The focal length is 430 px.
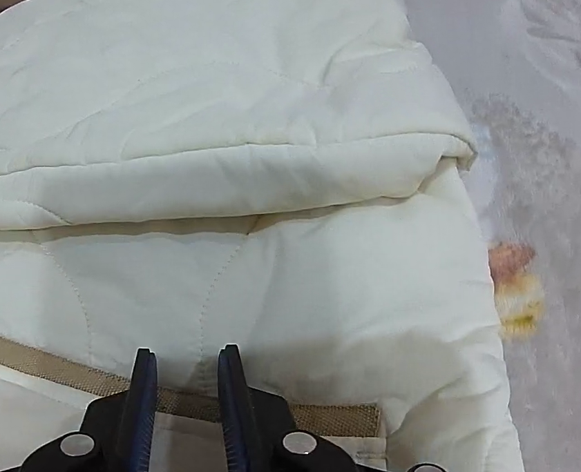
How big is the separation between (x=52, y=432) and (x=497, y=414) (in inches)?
4.89

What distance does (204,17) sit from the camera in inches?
6.46

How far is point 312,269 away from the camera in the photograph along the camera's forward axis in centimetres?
12.2

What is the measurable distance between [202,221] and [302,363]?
0.055m

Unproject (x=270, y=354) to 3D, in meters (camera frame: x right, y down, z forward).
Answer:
(-0.005, 0.033, 0.115)

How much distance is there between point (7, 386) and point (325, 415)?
0.317 feet

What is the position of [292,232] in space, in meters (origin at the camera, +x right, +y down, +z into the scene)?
(0.001, -0.001, 0.128)

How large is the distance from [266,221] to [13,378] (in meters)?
0.094

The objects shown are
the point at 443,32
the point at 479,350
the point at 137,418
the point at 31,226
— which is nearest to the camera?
the point at 137,418

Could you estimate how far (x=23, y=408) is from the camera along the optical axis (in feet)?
0.329

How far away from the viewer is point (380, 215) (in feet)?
0.413

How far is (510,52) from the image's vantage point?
0.210m

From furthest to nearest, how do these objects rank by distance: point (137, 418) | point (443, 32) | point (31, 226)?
point (443, 32), point (31, 226), point (137, 418)

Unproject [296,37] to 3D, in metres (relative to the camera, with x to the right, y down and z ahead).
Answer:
(0.005, -0.076, 0.152)

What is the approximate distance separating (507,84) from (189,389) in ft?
0.700

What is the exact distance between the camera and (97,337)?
0.390ft

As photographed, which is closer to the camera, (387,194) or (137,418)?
(137,418)

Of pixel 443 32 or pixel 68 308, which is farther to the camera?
pixel 443 32

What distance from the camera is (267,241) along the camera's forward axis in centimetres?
12.9

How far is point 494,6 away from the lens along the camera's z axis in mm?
228

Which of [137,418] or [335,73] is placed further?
[335,73]

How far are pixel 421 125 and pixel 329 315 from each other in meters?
0.062

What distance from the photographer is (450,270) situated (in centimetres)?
12.0
